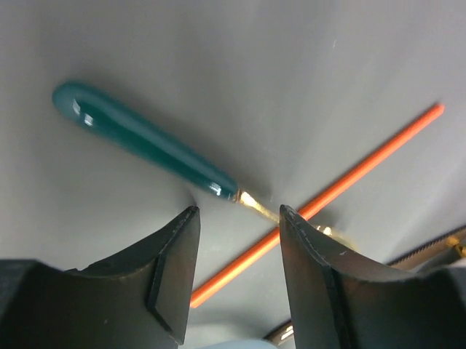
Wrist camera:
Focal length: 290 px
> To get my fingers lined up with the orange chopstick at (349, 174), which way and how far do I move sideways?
2.5 inches to the right to line up with the orange chopstick at (349, 174).
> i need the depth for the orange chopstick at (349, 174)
Roughly 6.4 inches from the viewpoint.
